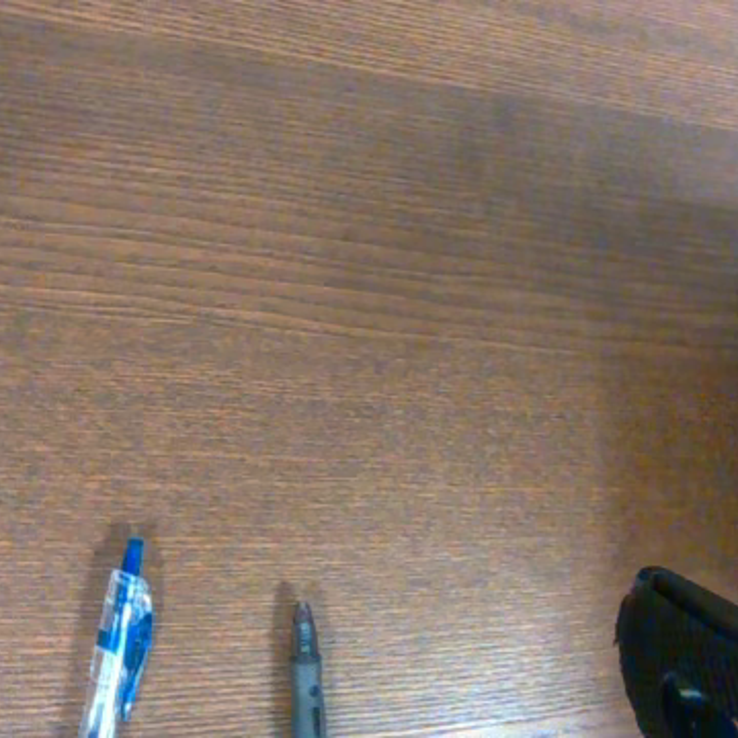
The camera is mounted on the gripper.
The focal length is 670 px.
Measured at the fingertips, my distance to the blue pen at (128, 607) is 12.8 cm.
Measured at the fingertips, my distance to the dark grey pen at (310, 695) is 14.0 cm.
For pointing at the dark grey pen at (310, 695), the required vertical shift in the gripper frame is down.
